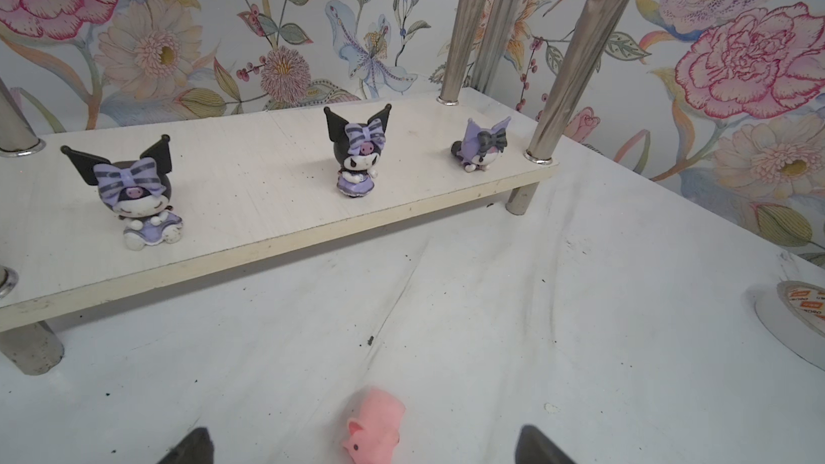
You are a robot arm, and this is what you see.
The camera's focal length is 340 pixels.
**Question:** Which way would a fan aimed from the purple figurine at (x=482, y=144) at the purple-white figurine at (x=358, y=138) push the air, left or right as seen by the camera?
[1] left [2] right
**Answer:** [1] left

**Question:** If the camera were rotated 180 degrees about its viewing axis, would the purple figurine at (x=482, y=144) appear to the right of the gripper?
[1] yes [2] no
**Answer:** [2] no

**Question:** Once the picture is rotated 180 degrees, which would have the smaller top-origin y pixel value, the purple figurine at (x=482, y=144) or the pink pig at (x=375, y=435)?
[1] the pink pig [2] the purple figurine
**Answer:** [1] the pink pig

